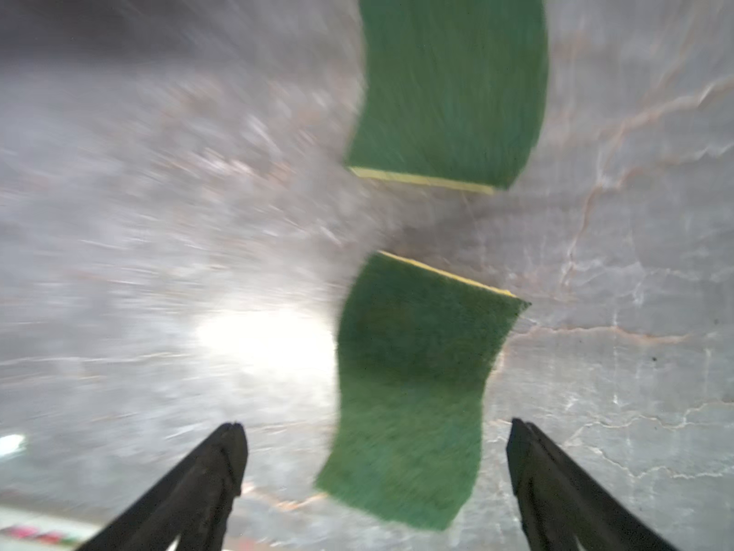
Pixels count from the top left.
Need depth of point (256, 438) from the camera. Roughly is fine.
About 7 inches.
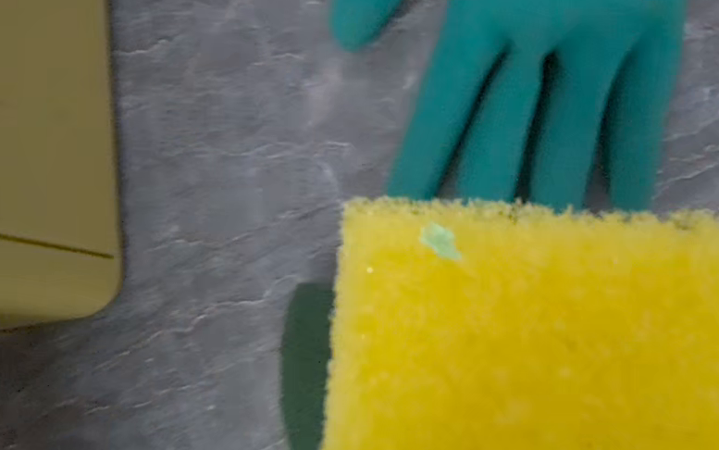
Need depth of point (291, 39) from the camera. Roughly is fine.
About 10 inches.
